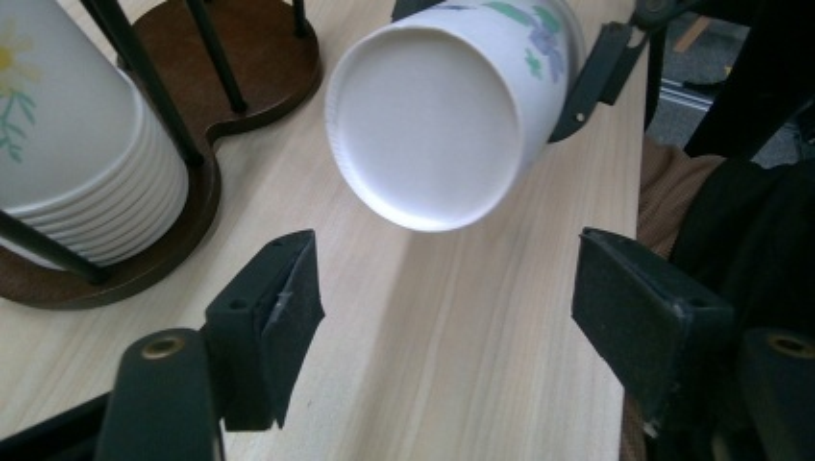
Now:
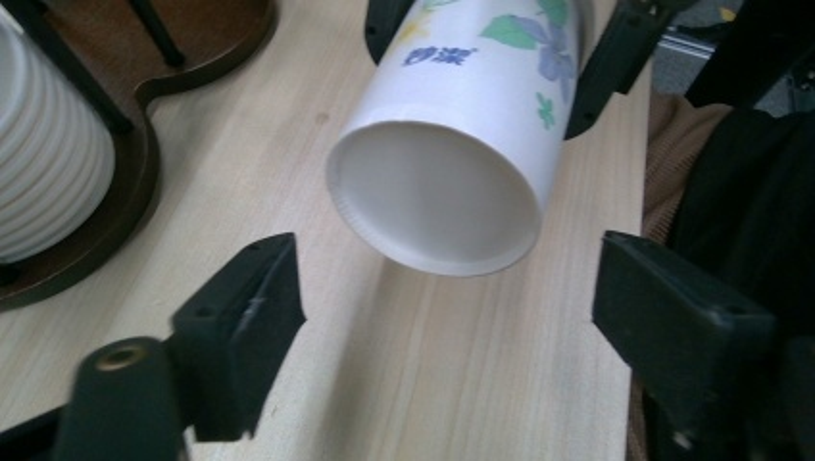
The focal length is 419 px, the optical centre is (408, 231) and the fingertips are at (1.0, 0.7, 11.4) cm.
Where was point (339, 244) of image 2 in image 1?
[369, 264]
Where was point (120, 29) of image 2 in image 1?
[196, 82]
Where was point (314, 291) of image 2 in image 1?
[346, 302]
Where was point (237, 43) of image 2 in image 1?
[290, 94]
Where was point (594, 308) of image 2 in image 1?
[574, 303]
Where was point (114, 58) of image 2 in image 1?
[191, 105]
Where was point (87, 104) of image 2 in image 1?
[174, 142]
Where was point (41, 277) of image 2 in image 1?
[126, 279]
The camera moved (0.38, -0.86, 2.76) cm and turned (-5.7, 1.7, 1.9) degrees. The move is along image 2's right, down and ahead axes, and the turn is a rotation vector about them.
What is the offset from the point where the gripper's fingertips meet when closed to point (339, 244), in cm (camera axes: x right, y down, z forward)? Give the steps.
Match in image 1: (369, 264)
Lens distortion: small
With the camera's turn undone = (369, 264) rotated by (5.7, -1.7, -1.9) degrees = (357, 224)
Disparity in y = 224 - 244 = -20 px
Pixels from centre = 224 - 231 = -7 px
Depth = (focal length * move down - pixels from centre * move ahead) / disparity = (419 * (-0.86) - (-7) * 2.76) / (-20) = (-360.34 - (-19.32)) / (-20) = -341.02 / (-20) = 17.1 cm
Right of the camera = (x - centre x) * depth / focal length = (339 - 408) * 17.1 / 419 = -2.8 cm
Down from the camera = (y - centre y) * depth / focal length = (244 - 231) * 17.1 / 419 = 0.5 cm
From the fingertips = (right, down, depth) - fingertips = (-2.8, 0.5, 17.1) - (1.0, 0.7, 11.4) = (-3.8, -0.2, 5.7) cm
Would the fingertips close on that exact spot? no
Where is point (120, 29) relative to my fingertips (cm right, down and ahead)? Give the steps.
Match in image 1: (196, 82)
Lens distortion: small
With the camera's turn undone = (196, 82) rotated by (5.7, -1.7, -1.9) degrees = (165, 38)
Disparity in x = 165 - 120 = 45 px
Pixels from centre = 165 - 408 = -243 px
Depth = (focal length * move right - pixels from centre * move ahead) / disparity = (419 * 0.38 - (-243) * 2.76) / 45 = (159.22 - (-670.68)) / 45 = 829.9 / 45 = 18.4 cm
Right of the camera ~ -12.8 cm
Down from the camera ~ -9.0 cm
From the fingertips = (right, down, depth) - fingertips = (-12.8, -9.0, 18.4) - (1.0, 0.7, 11.4) = (-13.8, -9.7, 7.0) cm
Would the fingertips close on that exact spot? no
